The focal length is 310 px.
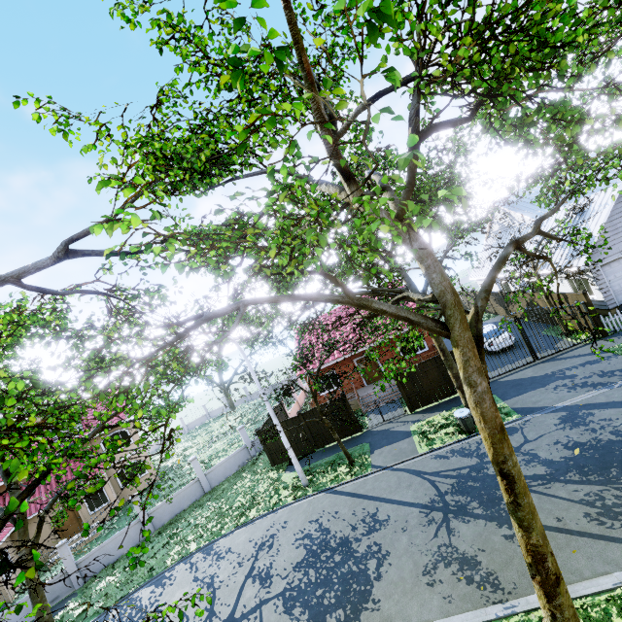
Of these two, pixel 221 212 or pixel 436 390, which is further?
pixel 436 390

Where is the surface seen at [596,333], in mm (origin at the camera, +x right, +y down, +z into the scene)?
(14876, 1191, 16219)

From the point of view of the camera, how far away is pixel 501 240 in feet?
99.6

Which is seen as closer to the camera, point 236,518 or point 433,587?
point 433,587

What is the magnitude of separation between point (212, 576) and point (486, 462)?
11689 mm

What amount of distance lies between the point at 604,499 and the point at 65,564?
23.9 meters

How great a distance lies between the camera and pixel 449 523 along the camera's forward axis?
973 centimetres

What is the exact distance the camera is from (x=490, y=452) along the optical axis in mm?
5711

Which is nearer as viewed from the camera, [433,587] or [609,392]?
[433,587]

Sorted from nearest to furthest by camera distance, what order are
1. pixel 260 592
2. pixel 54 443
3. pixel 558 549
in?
pixel 54 443
pixel 558 549
pixel 260 592

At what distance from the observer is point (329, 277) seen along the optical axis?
6109 mm

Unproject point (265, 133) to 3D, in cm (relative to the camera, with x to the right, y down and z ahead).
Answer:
(-57, -223, 391)

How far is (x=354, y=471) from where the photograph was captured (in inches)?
592

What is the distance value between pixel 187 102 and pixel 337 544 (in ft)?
45.3

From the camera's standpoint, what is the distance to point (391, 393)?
21.0 metres

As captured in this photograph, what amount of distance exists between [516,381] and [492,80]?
15.1m

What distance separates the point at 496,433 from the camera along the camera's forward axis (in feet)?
18.3

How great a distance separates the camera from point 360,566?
976 cm

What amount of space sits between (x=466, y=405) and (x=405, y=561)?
25.8 ft

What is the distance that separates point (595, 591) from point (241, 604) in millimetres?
10016

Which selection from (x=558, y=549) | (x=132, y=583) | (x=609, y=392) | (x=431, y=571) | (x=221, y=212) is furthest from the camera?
(x=132, y=583)

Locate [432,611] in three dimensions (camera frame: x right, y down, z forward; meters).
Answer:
(2.97, 7.31, 7.56)

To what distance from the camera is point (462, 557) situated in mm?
8508
